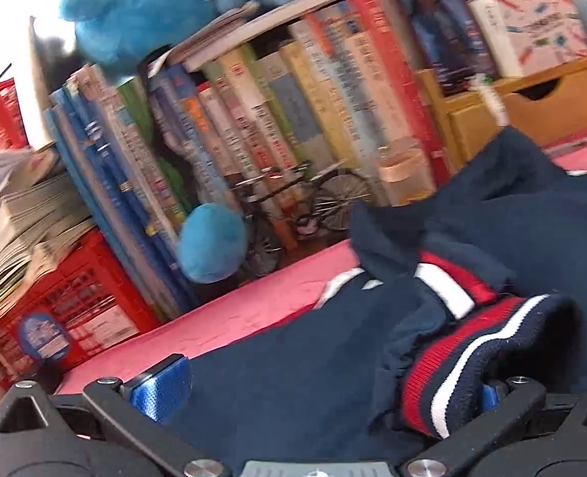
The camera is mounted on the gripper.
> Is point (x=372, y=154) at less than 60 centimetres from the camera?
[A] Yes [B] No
A
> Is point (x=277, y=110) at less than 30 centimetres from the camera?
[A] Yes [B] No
B
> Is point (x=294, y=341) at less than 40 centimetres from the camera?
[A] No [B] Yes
B
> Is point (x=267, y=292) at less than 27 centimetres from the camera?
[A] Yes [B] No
B
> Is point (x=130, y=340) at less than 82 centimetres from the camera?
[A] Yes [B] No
A
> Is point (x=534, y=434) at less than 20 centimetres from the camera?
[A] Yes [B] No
A
